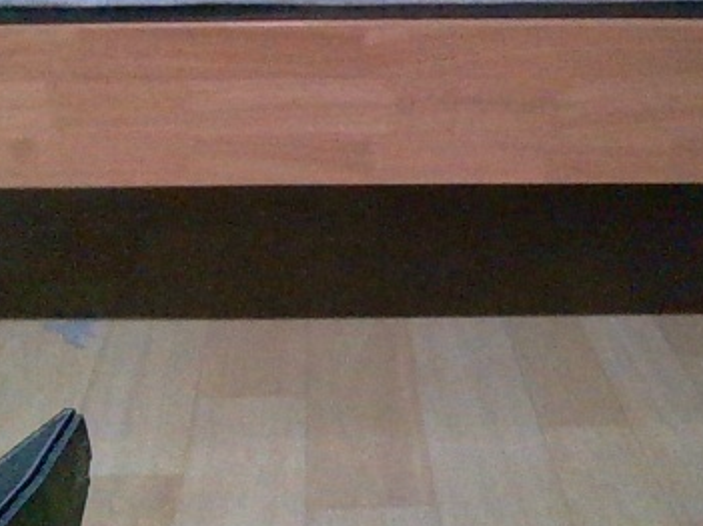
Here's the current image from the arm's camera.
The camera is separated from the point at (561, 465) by 0.82 meters.
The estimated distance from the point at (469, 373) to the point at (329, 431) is 0.19 meters.
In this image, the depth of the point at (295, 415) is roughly 0.88 meters.
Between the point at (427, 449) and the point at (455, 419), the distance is 0.06 meters.
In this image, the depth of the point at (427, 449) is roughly 0.84 meters.
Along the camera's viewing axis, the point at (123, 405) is 0.89 meters out.
